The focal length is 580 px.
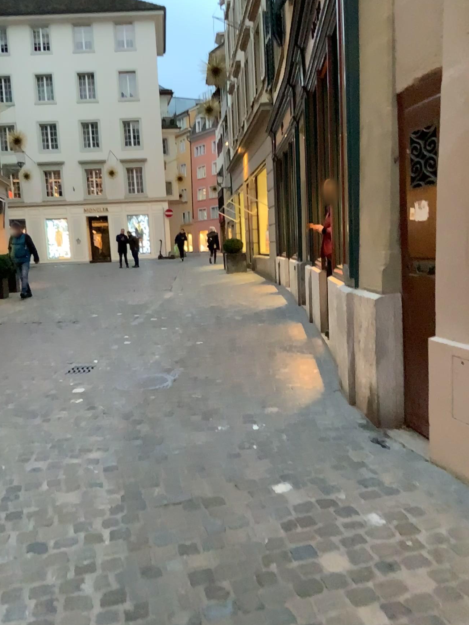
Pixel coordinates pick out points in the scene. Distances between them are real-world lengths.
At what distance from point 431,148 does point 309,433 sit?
1.79m

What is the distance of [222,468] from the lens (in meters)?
3.11

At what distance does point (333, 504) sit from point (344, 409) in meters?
1.47

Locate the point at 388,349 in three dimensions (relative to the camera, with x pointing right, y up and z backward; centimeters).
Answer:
(91, -22, -346)

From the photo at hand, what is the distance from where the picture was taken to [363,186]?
144 inches

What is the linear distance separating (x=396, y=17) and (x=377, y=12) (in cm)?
25

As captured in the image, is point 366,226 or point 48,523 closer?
point 48,523

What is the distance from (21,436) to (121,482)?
1226 mm

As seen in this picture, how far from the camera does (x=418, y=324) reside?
10.5 feet

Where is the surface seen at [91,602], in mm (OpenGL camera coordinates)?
(-500, -1017, -2028)

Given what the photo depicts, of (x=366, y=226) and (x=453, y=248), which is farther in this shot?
(x=366, y=226)

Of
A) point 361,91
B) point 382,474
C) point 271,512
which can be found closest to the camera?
point 271,512

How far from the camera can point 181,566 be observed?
222 cm

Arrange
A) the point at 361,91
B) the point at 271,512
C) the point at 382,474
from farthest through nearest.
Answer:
the point at 361,91 > the point at 382,474 > the point at 271,512

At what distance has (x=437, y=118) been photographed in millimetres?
2888

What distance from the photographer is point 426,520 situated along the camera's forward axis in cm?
240

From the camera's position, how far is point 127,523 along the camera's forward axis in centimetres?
259

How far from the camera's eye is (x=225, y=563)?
2.21m

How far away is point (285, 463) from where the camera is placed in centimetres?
313

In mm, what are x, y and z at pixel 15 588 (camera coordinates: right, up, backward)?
(-812, -1025, -2140)

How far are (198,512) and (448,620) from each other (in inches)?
46.1

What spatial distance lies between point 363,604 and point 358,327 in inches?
84.7
